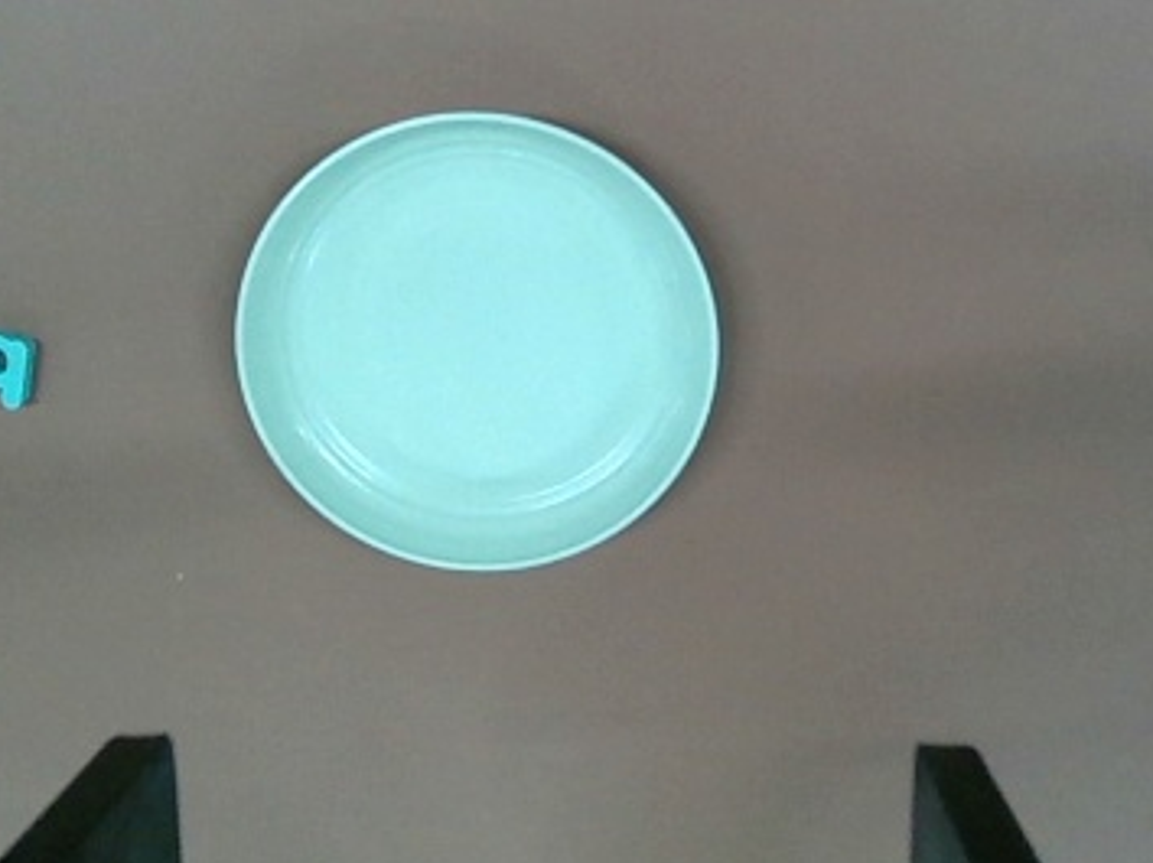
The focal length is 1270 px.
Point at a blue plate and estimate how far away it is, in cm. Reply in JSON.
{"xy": [477, 324], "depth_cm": 53.9}
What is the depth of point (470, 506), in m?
0.560
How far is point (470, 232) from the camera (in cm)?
52.7
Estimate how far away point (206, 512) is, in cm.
56.4
